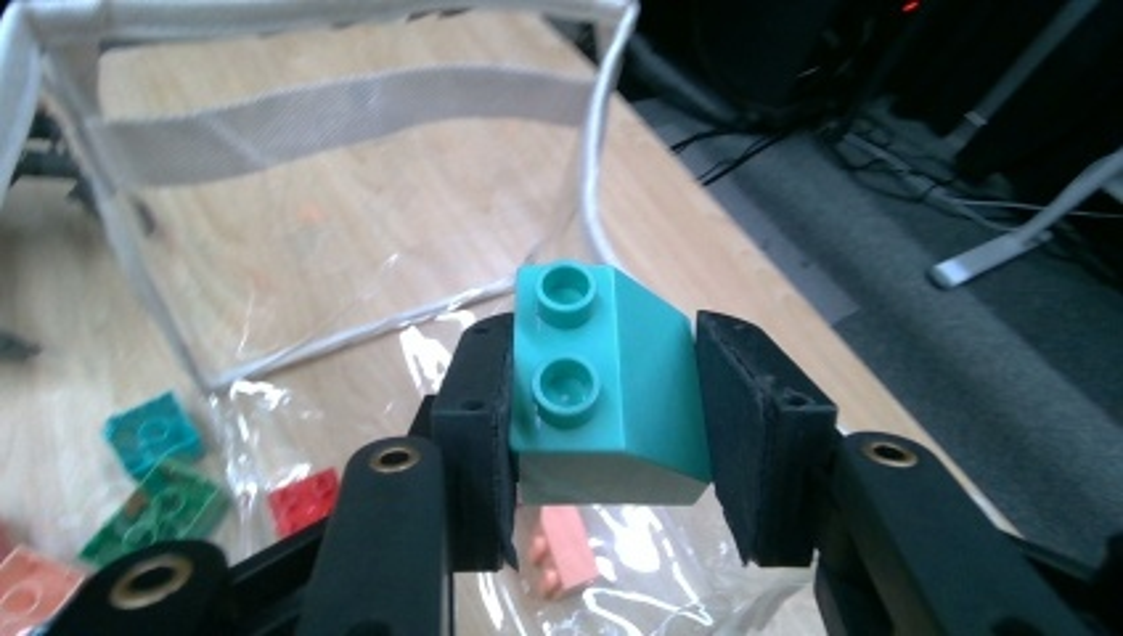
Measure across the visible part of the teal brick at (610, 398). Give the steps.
True span ≈ 3.8 cm
Edge pixels: (610, 268), (610, 502)
Span in pixels = 502 − 268 = 234 px
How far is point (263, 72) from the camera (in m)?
0.454
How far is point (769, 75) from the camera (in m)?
1.515
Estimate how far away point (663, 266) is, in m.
0.424
